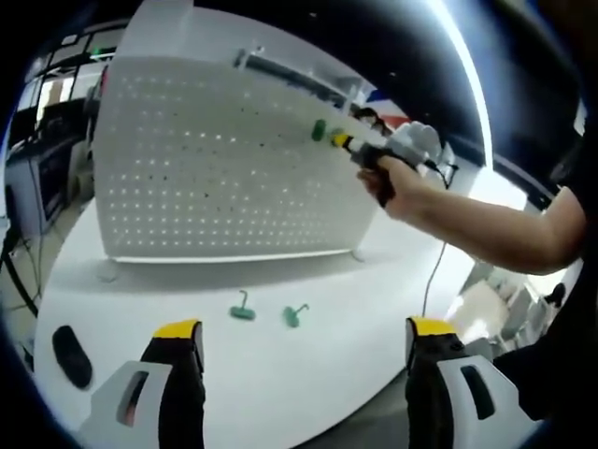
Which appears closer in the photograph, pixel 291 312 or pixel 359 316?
pixel 291 312

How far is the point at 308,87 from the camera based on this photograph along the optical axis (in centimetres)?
241.1

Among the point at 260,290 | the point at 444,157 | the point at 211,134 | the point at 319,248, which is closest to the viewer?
the point at 211,134

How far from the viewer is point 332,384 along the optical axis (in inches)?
9.57

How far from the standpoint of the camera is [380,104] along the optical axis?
3.318 m

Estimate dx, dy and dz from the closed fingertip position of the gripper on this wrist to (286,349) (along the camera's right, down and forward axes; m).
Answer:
(-0.024, 0.148, 0.160)

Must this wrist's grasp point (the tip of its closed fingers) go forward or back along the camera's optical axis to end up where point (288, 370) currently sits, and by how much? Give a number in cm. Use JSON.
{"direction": "forward", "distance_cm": 12.5}

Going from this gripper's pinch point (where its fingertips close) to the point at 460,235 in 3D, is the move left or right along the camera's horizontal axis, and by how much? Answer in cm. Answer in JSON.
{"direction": "right", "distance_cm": 18.8}

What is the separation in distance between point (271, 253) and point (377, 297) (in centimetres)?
30.5

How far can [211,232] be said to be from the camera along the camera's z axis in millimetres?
360

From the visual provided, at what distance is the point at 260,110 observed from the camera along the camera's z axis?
0.278 m

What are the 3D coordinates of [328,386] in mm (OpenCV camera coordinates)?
(41, 248, 239)

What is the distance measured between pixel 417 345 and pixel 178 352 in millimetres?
109

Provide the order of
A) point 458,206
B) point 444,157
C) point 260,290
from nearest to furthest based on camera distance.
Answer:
point 458,206 < point 260,290 < point 444,157

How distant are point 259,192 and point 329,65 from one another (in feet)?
10.852

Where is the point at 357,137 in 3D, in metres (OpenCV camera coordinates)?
(0.125, -0.207, 0.405)

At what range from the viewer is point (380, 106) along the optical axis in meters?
3.343

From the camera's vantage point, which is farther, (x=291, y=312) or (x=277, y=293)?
(x=277, y=293)

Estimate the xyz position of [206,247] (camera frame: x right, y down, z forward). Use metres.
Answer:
(-0.196, 0.038, 0.371)

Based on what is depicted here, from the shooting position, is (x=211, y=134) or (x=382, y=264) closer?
(x=211, y=134)

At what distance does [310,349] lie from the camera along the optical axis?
0.977 ft

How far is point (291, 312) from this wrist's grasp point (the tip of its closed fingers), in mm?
256

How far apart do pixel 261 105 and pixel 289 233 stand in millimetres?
289

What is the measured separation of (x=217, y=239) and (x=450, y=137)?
550.5 centimetres

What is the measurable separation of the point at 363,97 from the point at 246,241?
9.994 ft

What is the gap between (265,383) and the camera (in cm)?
21.9

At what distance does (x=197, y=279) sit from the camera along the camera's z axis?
34.2cm
